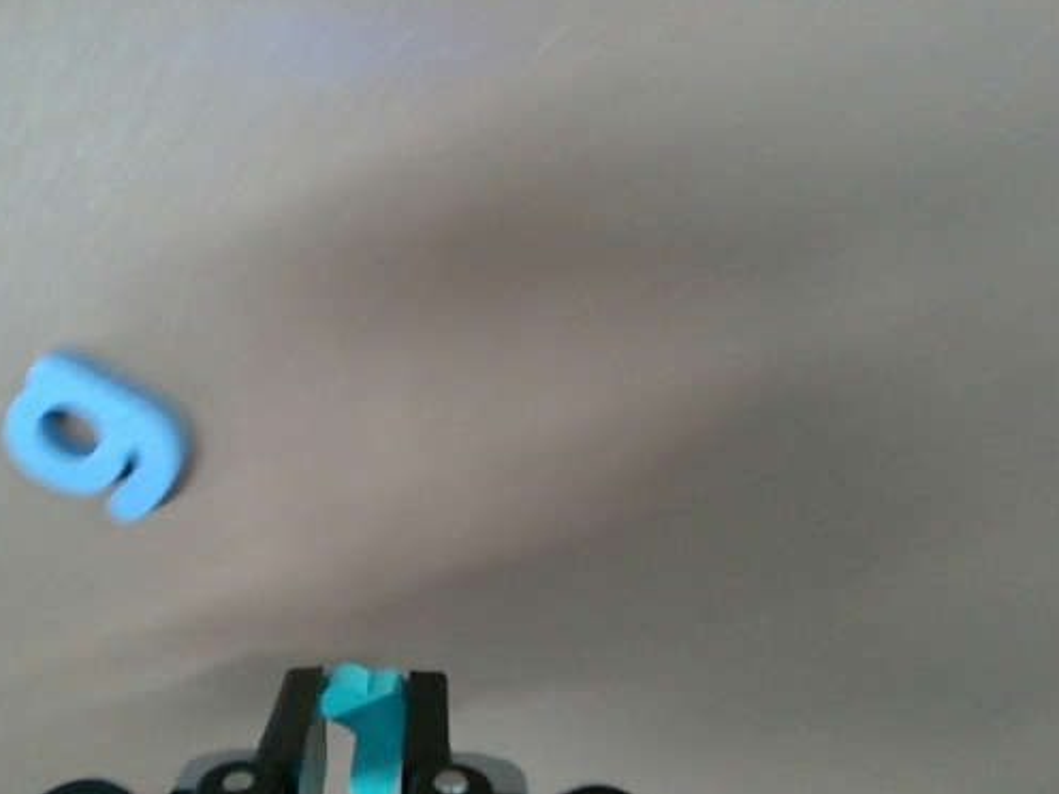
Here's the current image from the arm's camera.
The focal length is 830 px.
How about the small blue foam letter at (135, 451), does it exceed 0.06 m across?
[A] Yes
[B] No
[B] No

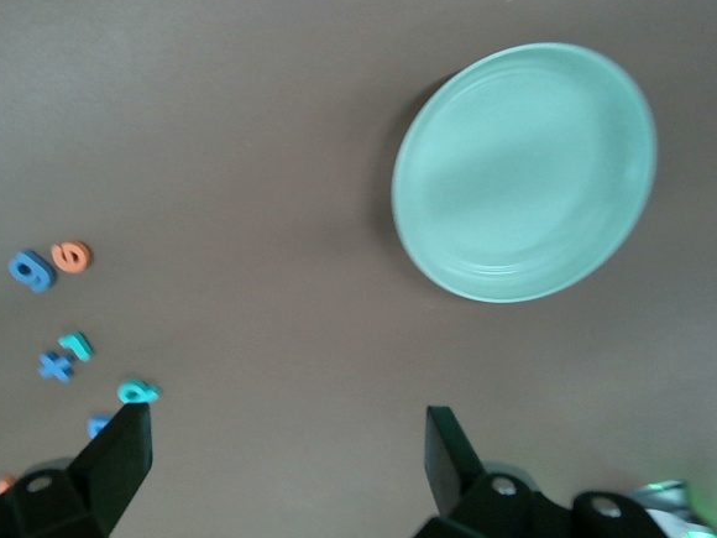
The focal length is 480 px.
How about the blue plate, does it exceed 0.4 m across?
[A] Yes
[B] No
[B] No

